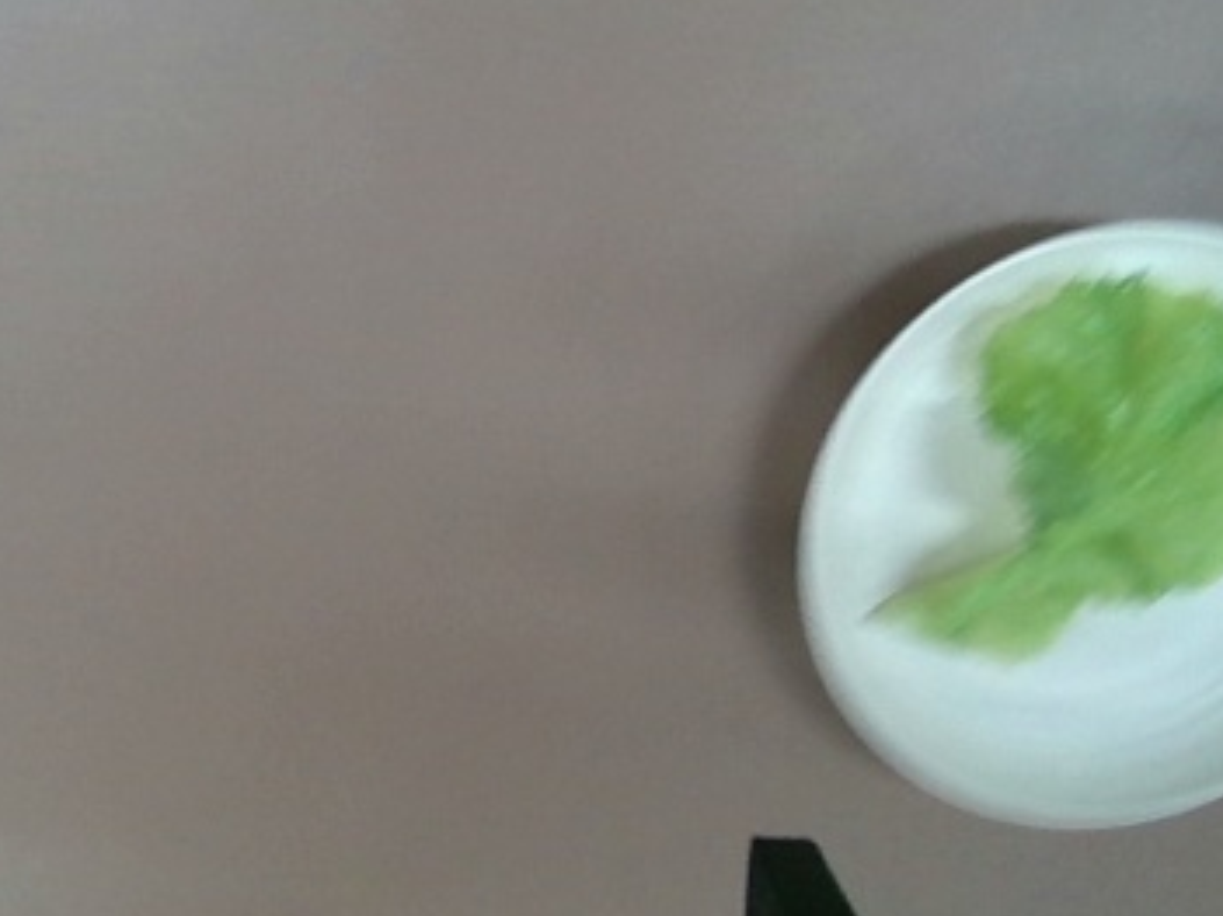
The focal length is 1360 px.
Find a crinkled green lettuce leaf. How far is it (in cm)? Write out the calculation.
Location: (1113, 384)
Edge pixels: (1047, 646), (1185, 292)
Apparent size = √((1185 - 1047)² + (646 - 292)²) = 380 px
Real size ≈ 14.0 cm
Distance from the camera = focal length × real size / apparent size = 1360 × 14.0 / 380 = 50.1 cm
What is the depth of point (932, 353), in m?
0.487
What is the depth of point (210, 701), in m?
0.530
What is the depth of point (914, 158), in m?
0.483
